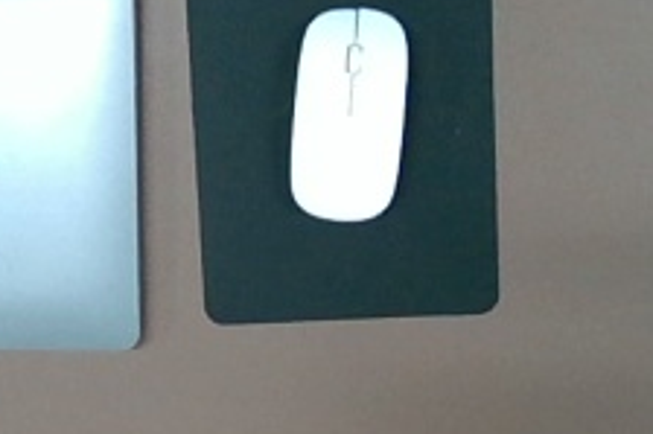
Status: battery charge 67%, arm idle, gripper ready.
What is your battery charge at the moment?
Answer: 67%
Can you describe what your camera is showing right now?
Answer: A computer mouse rests on a pad on a brownish surface, with part of a flat silvery object beside it.
Judging by the image, how wide do you think the glossy white oval mouse seen at x=348, y=112 is?
Answer: roughly 5.7 cm
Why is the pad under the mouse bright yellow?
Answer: It isn't yellow; it's a very dark colour.
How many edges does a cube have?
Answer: A cube has twelve edges.
Need the glossy white oval mouse seen at x=348, y=112's length.
Answer: roughly 11.3 cm
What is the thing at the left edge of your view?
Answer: It is a flat, silvery object with a rounded corner, possibly a laptop.
